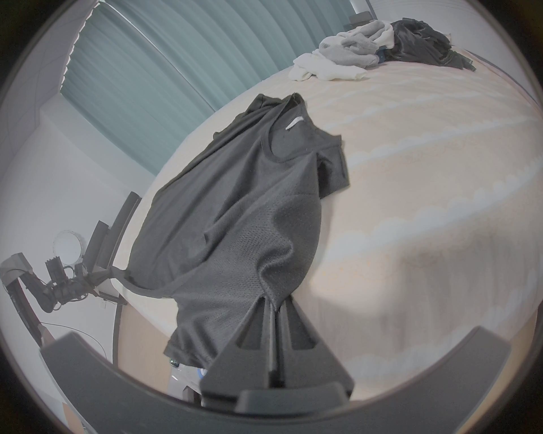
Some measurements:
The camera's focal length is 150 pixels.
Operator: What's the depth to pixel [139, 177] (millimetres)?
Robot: About 1841 millimetres.
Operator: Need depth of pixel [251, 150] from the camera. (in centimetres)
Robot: About 20.2 centimetres.
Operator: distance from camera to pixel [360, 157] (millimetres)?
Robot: About 114 millimetres.
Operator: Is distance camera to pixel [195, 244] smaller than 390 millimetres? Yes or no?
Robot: Yes.
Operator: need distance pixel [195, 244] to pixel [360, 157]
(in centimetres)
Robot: About 20.8 centimetres.
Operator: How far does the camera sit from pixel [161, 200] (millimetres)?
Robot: About 395 millimetres.
